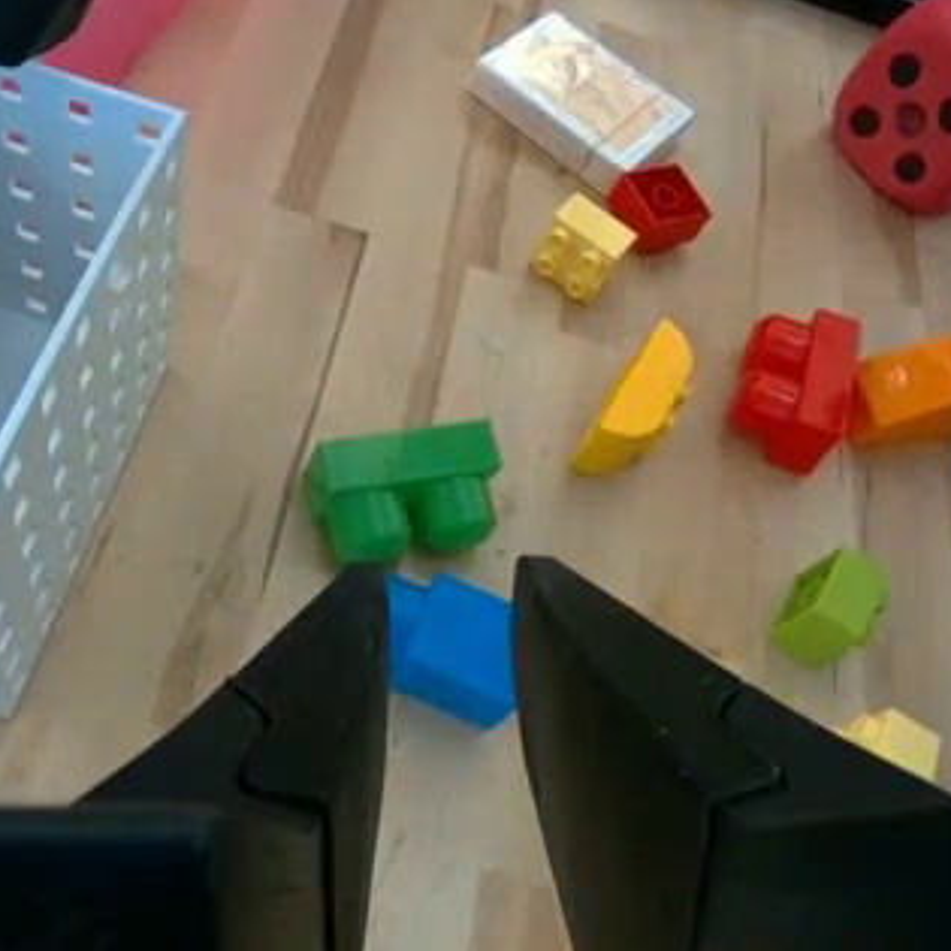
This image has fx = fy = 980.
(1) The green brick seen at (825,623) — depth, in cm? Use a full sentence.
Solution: The green brick seen at (825,623) lies at roughly 33.7 centimetres from the camera.
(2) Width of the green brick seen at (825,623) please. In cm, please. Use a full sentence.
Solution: A gripper closing on the green brick seen at (825,623) needs an opening of about 2.9 centimetres.
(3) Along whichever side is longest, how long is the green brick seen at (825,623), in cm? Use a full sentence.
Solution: The overall length of the green brick seen at (825,623) works out to 4.3 centimetres.
